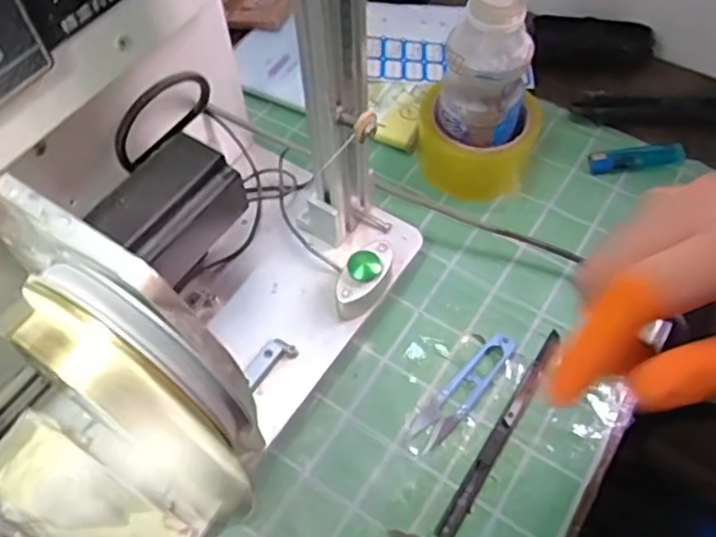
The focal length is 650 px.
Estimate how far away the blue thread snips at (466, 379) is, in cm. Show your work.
Opposite edges: (514, 341), (408, 450)
Physical size ≈ 10.5 cm
Size in pixels = √((514 − 408)² + (450 − 341)²) = 152 px
Depth = focal length × physical size ÷ size in pixels = 650 × 10.5 ÷ 152 = 44.9 cm
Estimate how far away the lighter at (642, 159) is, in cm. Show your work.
Opposite edges: (588, 164), (684, 151)
Physical size ≈ 8.3 cm
Size in pixels = √((684 − 588)² + (164 − 151)²) = 97 px
Depth = focal length × physical size ÷ size in pixels = 650 × 8.3 ÷ 97 = 55.6 cm
